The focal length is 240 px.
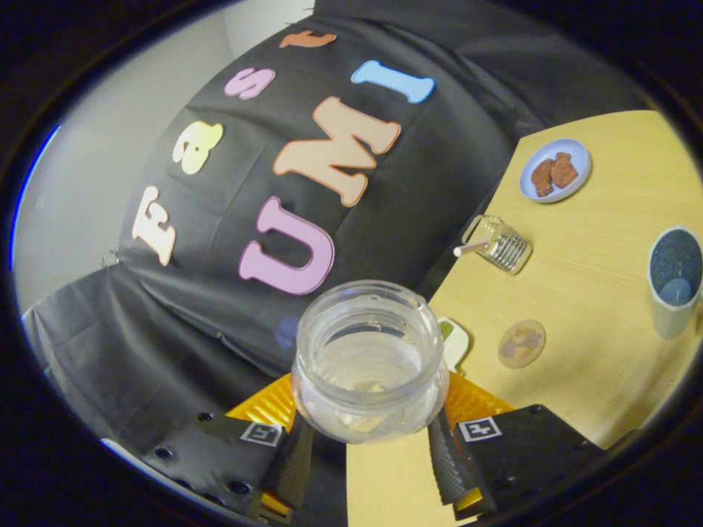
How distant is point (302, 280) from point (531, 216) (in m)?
0.701

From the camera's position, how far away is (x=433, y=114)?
2.210ft

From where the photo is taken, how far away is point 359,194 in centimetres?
74.0

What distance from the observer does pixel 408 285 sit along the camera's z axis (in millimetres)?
783

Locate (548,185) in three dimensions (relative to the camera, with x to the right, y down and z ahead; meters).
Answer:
(0.409, -0.198, 0.353)

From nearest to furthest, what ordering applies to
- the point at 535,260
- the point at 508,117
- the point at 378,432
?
the point at 378,432 < the point at 535,260 < the point at 508,117

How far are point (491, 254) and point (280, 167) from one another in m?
0.700

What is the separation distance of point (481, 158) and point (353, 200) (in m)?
0.492

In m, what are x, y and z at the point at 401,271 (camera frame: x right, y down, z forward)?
(0.164, 0.028, 0.776)

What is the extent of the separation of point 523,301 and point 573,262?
0.118 meters

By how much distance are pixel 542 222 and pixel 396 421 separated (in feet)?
1.607

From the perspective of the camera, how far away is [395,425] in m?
0.080

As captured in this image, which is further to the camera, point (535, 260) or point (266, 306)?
point (266, 306)

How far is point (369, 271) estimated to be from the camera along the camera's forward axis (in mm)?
782

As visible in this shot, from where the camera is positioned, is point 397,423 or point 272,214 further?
point 272,214

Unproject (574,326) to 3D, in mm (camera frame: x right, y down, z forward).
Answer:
(288, 91, 200)

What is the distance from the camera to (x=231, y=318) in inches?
31.68

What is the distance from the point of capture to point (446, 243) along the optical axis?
0.749m

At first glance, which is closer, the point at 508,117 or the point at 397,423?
the point at 397,423

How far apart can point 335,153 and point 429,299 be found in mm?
653

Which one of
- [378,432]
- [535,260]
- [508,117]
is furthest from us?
[508,117]

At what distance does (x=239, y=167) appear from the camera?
2.393 ft

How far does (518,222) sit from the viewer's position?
442 mm
